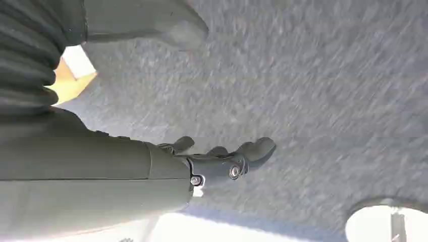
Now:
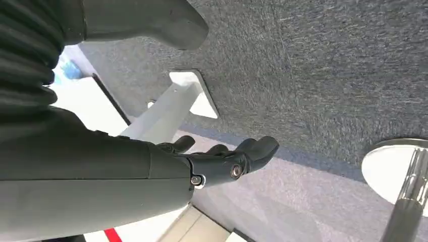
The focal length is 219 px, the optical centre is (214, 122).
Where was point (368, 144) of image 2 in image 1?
[347, 209]
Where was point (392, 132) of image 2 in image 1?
[363, 196]
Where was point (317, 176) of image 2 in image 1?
out of view
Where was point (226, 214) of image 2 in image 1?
out of view
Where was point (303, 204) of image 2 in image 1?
out of view
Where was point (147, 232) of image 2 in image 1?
out of view
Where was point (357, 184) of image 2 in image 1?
out of view
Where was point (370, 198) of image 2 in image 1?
out of view
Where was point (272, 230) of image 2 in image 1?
out of view
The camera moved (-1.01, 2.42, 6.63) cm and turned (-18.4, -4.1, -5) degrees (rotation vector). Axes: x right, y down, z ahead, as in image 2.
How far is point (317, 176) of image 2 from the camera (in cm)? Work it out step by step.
Same point in image 1: out of view, so can't triangulate
Estimated depth ≈ 98.5 cm
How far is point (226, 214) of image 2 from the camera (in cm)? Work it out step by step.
Same point in image 1: out of view, so can't triangulate
Estimated depth ≈ 236.9 cm
